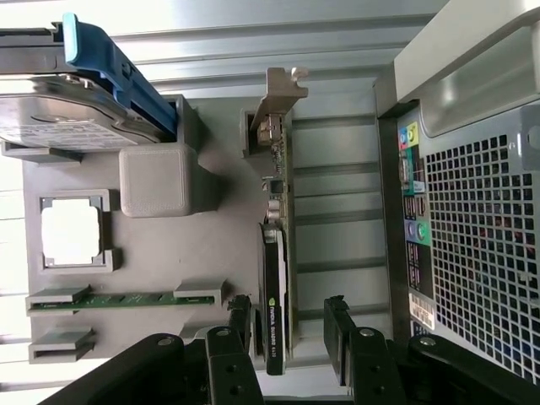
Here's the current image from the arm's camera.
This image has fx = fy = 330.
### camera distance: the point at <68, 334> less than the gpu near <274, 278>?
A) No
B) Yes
A) No

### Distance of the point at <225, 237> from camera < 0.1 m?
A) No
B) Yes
A) No

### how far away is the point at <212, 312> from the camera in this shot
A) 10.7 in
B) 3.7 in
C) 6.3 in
A) 10.7 in

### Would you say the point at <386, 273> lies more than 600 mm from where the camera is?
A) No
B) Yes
A) No

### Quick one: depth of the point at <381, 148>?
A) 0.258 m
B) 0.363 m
A) 0.258 m

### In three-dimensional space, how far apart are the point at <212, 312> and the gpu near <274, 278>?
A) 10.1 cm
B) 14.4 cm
A) 10.1 cm

